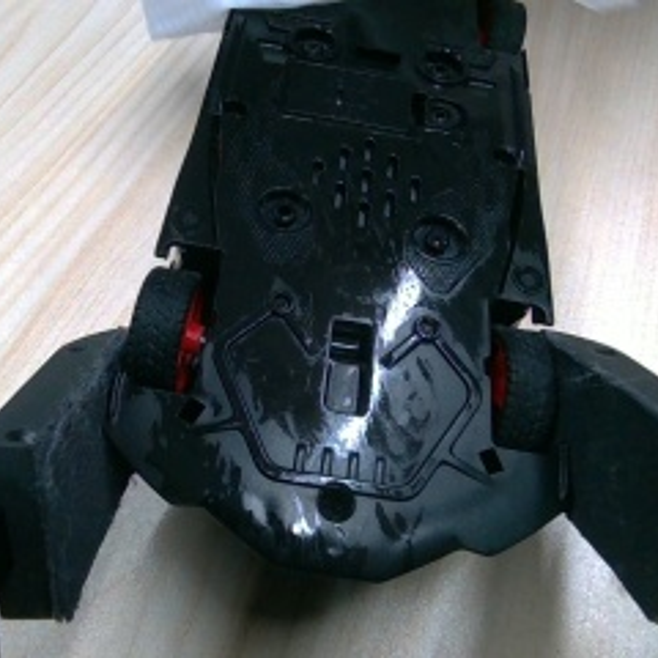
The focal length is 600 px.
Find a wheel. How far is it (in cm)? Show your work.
Pixel: (165, 341)
Edges: (152, 385), (182, 271)
Span in the image = √((182 − 152)² + (385 − 271)²) = 118 px
Physical span ≈ 1.7 cm
Depth = focal length × physical span / span in the image = 600 × 1.7 / 118 = 8.6 cm
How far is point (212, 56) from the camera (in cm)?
19.4
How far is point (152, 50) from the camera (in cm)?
19.9
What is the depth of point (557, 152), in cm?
15.5
